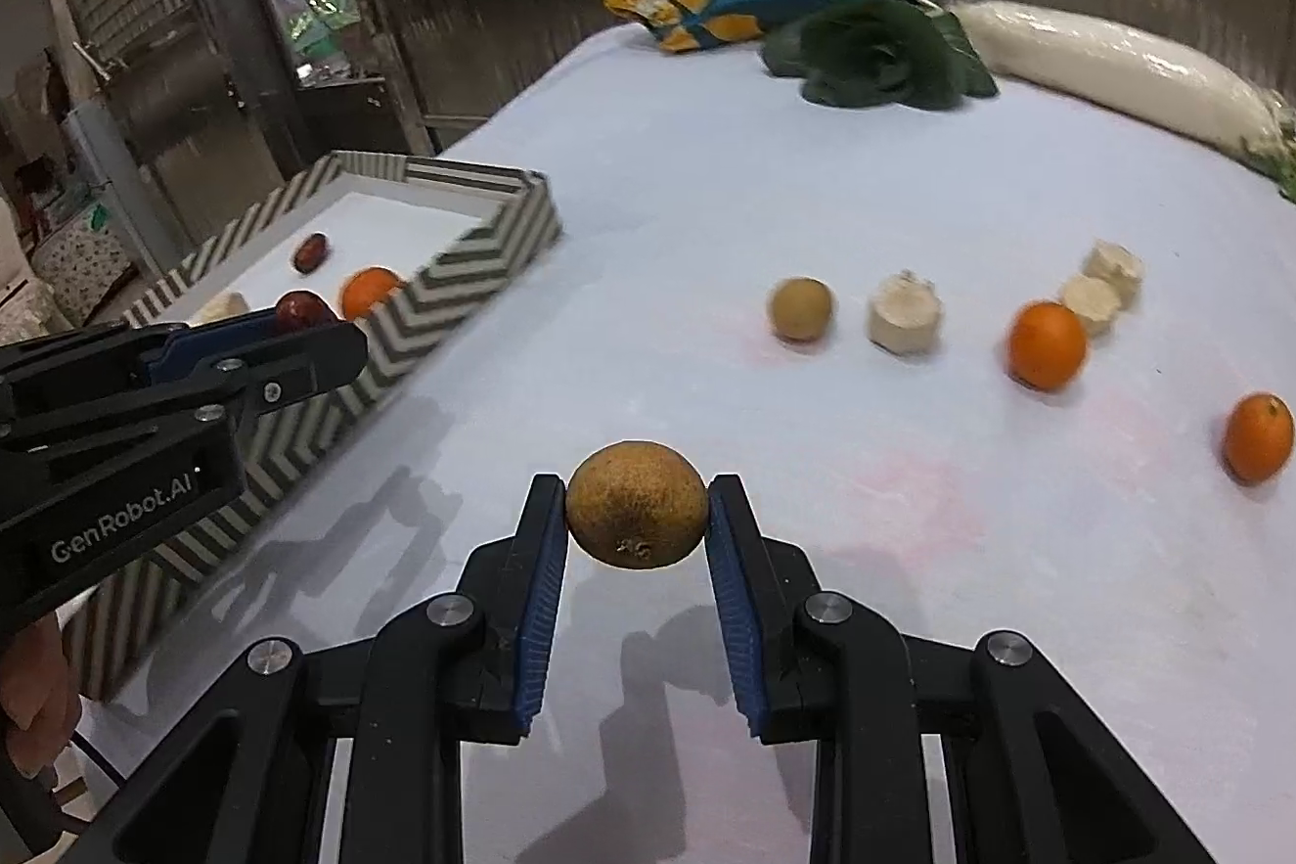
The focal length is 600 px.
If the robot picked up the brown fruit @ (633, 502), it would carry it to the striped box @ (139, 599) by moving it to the left in the frame.
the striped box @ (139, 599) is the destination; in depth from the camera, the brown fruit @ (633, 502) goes farther
